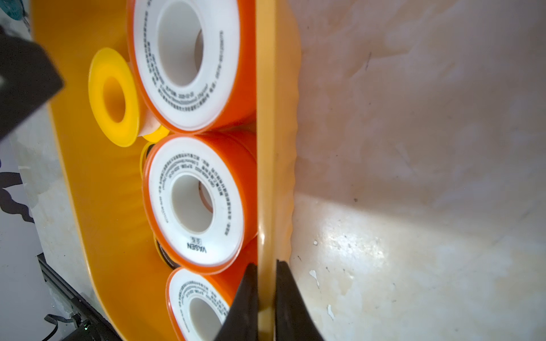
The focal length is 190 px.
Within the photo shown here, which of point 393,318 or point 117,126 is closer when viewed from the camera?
point 393,318

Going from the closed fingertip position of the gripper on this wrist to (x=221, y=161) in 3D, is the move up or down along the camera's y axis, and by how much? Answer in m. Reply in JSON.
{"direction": "up", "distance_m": 0.053}

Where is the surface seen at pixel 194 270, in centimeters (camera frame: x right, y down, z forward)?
(-4.3, 5.7, 11.3)

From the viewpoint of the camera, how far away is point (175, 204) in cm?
11.5

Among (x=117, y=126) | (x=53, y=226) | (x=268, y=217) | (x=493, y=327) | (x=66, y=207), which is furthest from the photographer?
(x=53, y=226)

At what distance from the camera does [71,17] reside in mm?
130

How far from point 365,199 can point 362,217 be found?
0.011m

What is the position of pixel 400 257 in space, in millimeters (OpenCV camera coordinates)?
(76, 49, 109)

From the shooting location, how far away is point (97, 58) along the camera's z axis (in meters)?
0.132

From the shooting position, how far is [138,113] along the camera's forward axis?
0.424 feet

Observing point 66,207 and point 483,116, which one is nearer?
point 483,116

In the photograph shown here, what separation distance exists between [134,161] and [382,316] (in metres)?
0.219

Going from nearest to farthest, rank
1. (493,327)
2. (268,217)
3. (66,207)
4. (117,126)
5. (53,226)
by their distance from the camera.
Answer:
1. (268,217)
2. (493,327)
3. (117,126)
4. (66,207)
5. (53,226)

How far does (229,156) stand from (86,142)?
0.133m

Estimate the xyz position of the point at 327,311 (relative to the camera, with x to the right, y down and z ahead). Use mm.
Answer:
(43, 98, 138)

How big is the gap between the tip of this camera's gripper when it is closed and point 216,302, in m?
0.043

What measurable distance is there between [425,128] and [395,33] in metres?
0.044

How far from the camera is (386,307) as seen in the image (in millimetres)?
118

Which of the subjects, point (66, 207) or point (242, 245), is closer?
point (242, 245)

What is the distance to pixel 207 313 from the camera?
0.130 m

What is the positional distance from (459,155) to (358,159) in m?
0.042

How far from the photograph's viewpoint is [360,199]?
4.41 inches

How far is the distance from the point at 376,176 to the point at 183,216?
0.113 m

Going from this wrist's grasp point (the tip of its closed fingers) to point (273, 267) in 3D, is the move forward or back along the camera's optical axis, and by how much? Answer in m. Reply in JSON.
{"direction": "back", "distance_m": 0.019}

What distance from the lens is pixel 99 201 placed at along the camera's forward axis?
0.159 metres

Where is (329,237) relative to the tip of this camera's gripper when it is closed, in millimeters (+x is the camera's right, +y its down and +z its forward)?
(40, -7, 31)

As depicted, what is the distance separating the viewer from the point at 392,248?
10.9 centimetres
